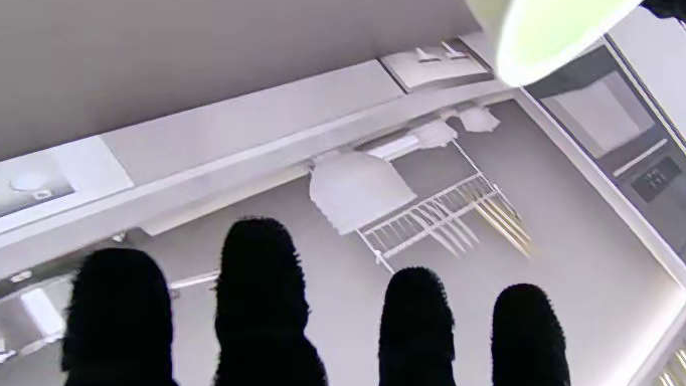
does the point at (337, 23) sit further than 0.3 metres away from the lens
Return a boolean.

True

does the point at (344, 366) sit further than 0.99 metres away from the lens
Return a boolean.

False

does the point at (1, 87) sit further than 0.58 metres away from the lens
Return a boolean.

False

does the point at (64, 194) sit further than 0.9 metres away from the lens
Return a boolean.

False

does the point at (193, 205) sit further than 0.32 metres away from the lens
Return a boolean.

True

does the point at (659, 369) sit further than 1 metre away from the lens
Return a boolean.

False

